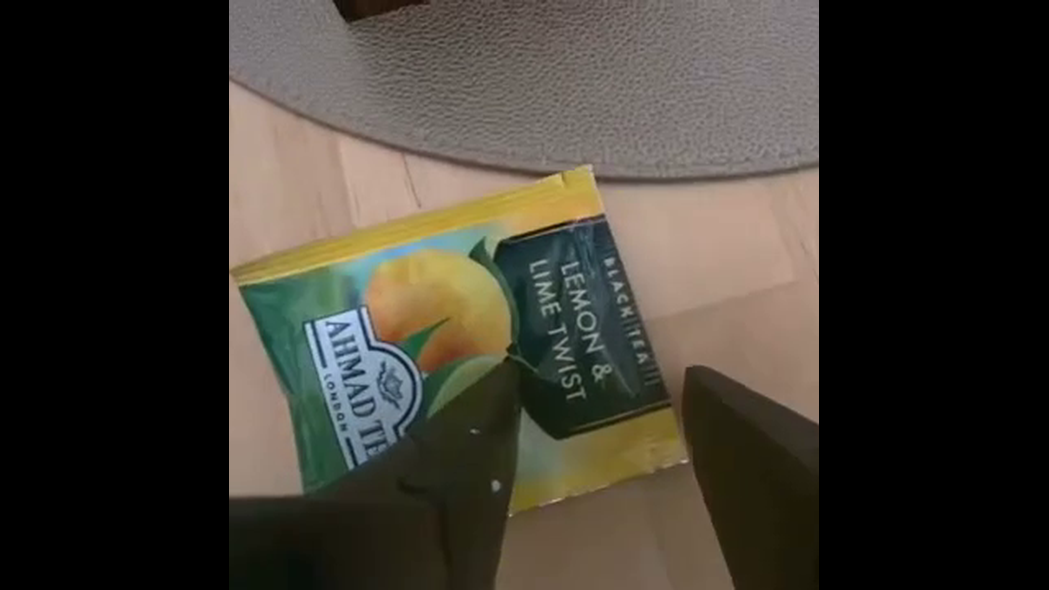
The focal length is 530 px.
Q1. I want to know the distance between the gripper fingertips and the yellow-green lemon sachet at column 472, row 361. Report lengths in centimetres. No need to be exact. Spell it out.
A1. three centimetres

